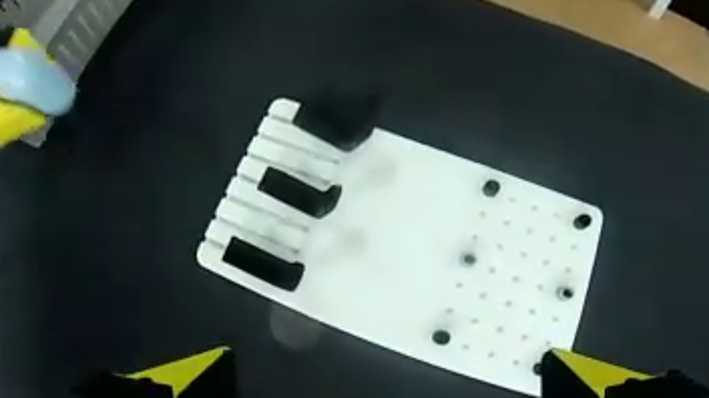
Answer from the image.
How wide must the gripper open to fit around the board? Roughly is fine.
Best guess: 6 in.

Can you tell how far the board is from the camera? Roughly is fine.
I'd say 12 in.

